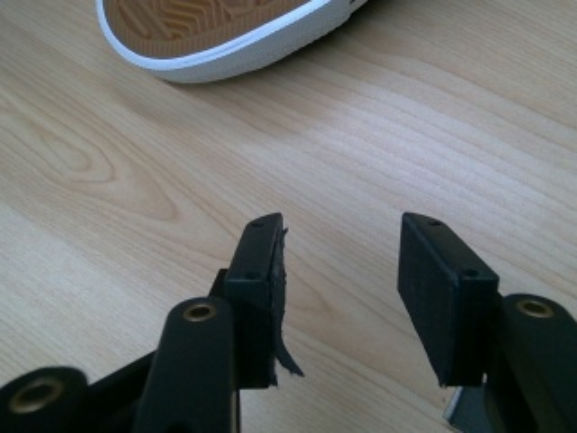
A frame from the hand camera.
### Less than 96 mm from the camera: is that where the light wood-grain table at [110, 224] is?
No.

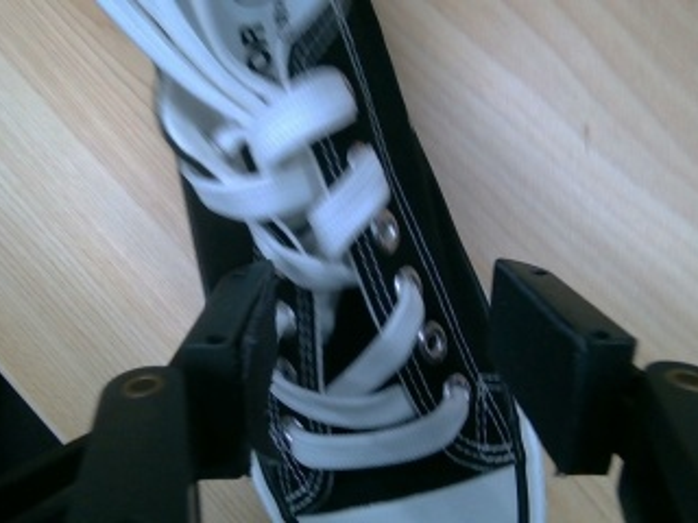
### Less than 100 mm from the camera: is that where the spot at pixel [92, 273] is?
No.

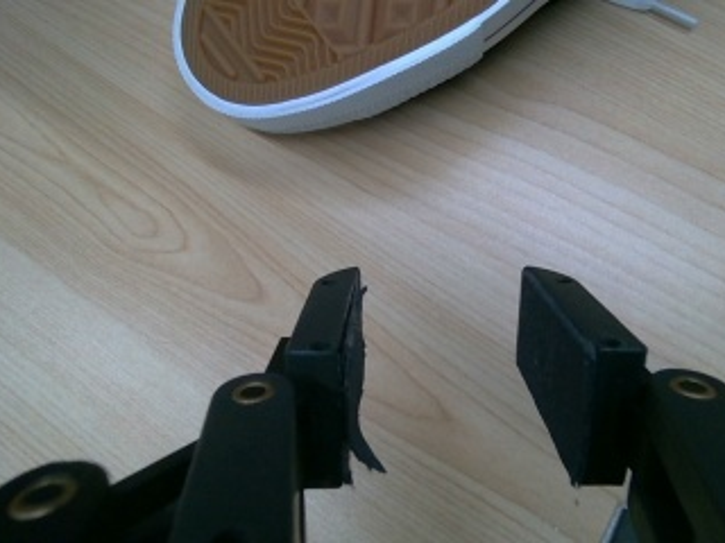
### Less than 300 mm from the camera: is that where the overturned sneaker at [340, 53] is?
Yes.

